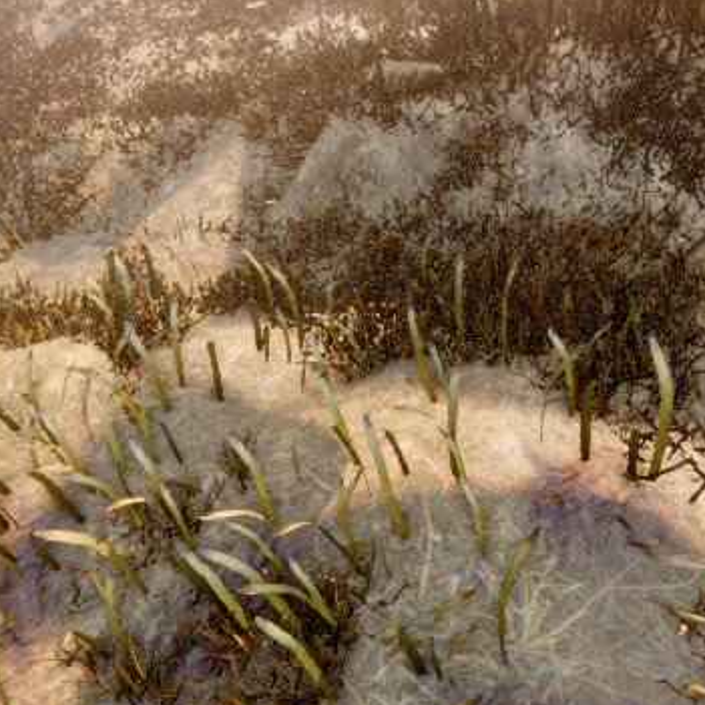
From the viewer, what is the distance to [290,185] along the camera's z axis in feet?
33.2

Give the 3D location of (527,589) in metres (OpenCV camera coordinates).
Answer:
(1.07, 1.47, 3.94)

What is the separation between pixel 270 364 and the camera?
7.08 m

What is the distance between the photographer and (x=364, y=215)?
930cm

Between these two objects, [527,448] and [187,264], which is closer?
[527,448]

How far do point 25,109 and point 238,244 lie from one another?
8278 mm

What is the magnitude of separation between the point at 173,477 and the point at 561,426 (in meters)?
3.34

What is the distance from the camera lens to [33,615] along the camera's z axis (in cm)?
482

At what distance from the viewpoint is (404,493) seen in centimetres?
487

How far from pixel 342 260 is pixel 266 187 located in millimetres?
2294

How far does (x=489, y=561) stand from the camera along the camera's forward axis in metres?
4.16

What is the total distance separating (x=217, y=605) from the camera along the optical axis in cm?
436

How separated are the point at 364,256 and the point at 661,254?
144 inches

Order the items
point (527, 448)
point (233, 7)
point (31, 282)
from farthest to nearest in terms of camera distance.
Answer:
point (233, 7), point (31, 282), point (527, 448)

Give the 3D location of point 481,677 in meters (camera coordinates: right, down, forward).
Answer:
(0.72, 1.84, 3.57)

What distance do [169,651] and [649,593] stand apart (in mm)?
3081

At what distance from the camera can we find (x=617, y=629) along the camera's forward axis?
3721 mm

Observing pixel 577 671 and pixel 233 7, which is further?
pixel 233 7

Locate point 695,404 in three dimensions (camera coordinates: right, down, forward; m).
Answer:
(2.63, 0.41, 4.98)

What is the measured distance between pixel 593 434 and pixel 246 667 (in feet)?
9.87

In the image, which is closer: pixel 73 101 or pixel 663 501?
pixel 663 501

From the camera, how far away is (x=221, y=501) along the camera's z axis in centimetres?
521

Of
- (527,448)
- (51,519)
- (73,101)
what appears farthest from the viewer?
(73,101)
